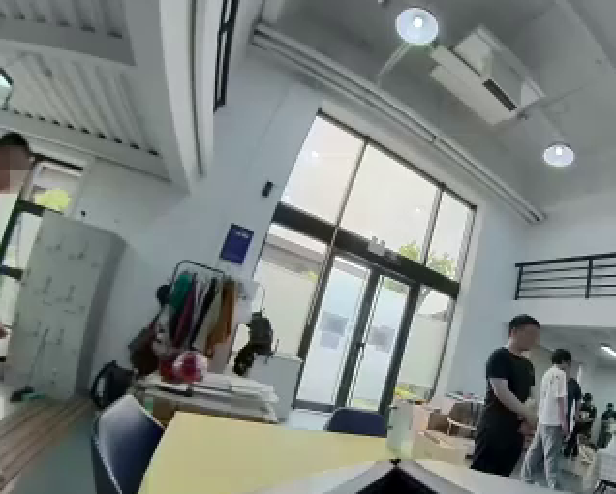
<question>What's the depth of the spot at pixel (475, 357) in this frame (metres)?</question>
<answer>I'd say 4.344 metres.</answer>
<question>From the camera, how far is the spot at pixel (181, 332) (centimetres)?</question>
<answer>I'd say 286.7 centimetres.</answer>
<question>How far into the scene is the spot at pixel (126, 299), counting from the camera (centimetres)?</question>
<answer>Its depth is about 330.7 centimetres.</answer>
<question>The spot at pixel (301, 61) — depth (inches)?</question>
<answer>Looks like 164.0 inches.</answer>
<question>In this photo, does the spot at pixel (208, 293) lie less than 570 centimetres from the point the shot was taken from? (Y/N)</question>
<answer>Y</answer>
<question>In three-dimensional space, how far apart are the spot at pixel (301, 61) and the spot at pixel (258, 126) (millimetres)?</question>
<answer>It's about 1143 millimetres.</answer>
